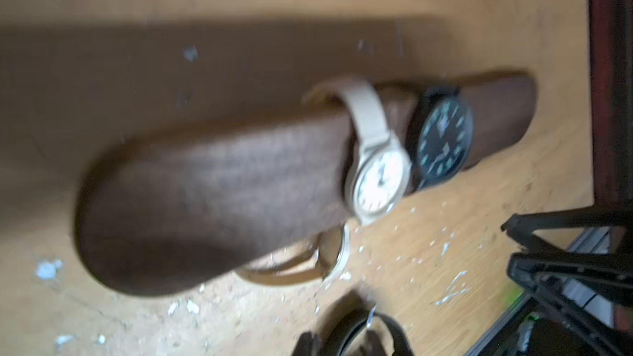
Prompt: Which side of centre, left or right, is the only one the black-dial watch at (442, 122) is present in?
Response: right

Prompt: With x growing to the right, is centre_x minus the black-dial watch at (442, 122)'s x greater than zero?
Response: no

